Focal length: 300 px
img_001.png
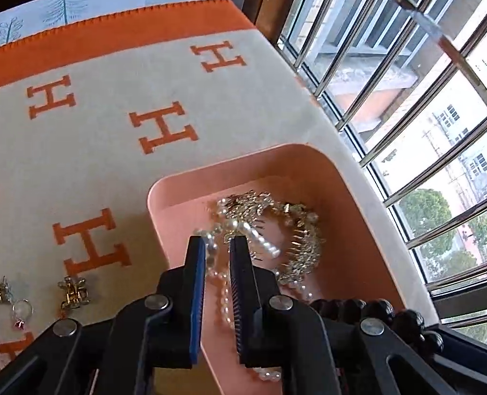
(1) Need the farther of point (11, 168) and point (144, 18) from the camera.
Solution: point (144, 18)
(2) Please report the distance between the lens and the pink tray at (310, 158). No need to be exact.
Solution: 21 cm
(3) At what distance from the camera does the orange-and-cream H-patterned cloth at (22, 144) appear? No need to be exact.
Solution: 19 cm
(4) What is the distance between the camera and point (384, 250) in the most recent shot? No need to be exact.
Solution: 24 cm
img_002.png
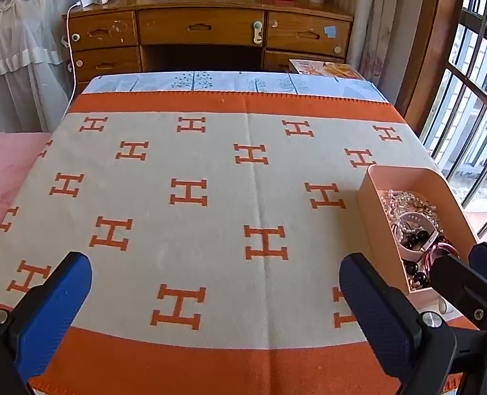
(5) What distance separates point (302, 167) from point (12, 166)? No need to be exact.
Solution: 65 cm
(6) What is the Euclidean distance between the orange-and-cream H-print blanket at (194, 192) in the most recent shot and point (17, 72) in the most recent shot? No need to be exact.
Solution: 123 cm
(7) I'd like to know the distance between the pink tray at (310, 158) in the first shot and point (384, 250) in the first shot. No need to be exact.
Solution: 11 cm
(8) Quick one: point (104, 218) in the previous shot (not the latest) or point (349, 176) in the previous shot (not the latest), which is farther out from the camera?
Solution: point (349, 176) in the previous shot (not the latest)
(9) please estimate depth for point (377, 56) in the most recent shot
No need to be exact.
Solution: 99 cm
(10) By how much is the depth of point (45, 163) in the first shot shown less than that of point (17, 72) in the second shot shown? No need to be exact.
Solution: 75 cm
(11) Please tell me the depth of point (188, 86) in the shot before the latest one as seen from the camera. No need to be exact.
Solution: 26 cm
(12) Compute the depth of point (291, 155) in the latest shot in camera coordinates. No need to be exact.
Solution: 43 cm
